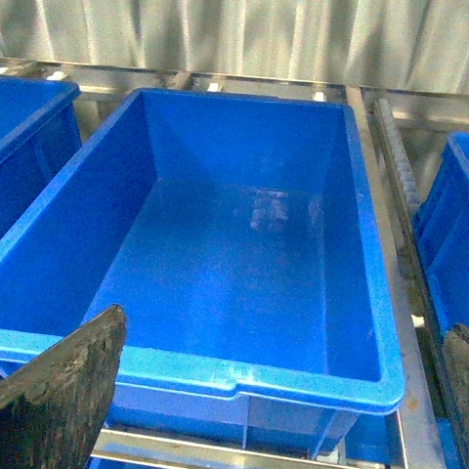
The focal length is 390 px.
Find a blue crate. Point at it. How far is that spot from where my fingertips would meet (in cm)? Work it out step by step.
Where the fingertips would meet: pixel (282, 323), depth ≈ 10.2 cm
Blue crate: pixel (213, 214), depth ≈ 68.5 cm
Ahead = object depth − fingertip depth = 68.5 − 10.2 = 58.3 cm
Right of the fingertips ≈ -7.0 cm
Down from the fingertips ≈ -6.8 cm
Straight-line distance = √(ahead² + right² + down²) = √(58.3² + (-7.0)² + (-6.8)²) = 59.1 cm
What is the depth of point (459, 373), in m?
0.091
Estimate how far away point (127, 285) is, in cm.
54.5
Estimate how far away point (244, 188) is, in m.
0.756
